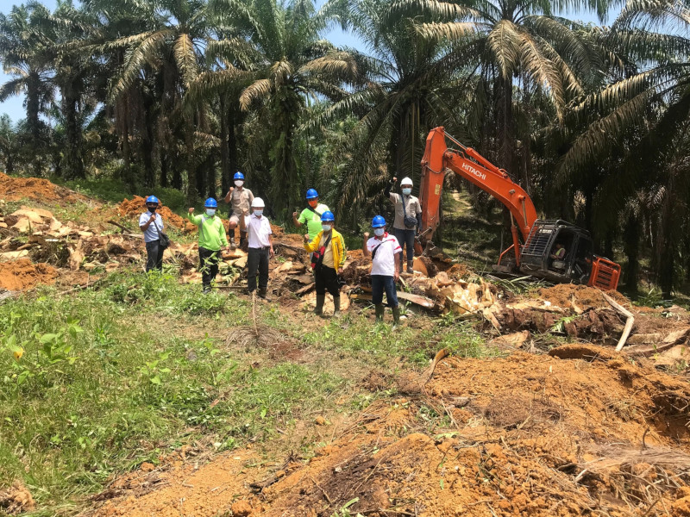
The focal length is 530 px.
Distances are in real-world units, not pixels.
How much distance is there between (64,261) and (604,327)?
9631 millimetres

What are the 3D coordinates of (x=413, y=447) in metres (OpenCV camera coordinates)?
(0.49, 1.36, 3.77)

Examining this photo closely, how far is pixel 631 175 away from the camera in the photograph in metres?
15.6

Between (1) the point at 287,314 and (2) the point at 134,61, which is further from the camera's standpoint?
(2) the point at 134,61

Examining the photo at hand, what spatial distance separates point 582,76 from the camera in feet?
48.9

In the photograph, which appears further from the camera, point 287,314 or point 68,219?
point 68,219

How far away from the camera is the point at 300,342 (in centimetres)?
695

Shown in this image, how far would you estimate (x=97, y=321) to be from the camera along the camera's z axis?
6.58m

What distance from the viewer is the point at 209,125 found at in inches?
875

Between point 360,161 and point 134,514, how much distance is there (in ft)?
48.1

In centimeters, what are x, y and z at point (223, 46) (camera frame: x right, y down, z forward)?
(-416, -730, 1805)

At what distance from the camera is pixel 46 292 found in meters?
8.16

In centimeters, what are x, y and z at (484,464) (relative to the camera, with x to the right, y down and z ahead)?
(92, 136, 346)

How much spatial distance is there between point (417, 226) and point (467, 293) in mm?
2538

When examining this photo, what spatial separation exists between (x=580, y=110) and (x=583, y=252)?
6.20 metres

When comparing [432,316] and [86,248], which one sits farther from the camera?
[86,248]

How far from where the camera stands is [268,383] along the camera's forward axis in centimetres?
551

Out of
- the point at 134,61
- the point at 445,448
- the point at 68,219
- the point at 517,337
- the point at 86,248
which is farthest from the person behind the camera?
the point at 134,61

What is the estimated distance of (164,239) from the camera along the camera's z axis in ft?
30.9

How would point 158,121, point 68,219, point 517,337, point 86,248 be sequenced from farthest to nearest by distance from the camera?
1. point 158,121
2. point 68,219
3. point 86,248
4. point 517,337

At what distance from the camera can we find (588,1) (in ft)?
48.6

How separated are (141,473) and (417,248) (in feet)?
25.3

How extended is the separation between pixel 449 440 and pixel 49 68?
3082 cm
